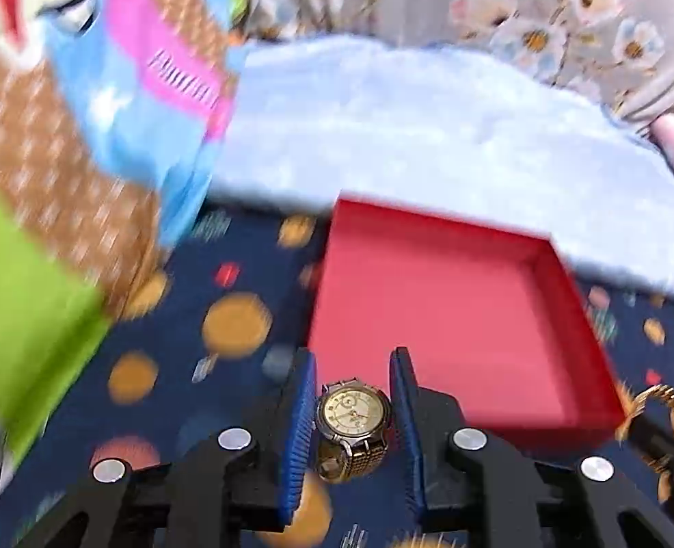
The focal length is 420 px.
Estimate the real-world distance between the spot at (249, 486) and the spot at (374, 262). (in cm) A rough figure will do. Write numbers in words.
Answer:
Thirty-six centimetres.
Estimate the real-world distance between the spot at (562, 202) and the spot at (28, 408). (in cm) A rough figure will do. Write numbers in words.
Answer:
Sixty-five centimetres.
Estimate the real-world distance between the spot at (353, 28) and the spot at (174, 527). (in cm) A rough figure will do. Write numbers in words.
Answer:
One hundred twenty centimetres.
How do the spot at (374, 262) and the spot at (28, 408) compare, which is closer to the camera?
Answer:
The spot at (28, 408).
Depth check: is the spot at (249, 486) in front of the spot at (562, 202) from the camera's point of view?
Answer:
Yep.
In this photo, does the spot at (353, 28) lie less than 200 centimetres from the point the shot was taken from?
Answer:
Yep.
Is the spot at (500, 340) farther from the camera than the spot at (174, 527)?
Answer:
Yep.
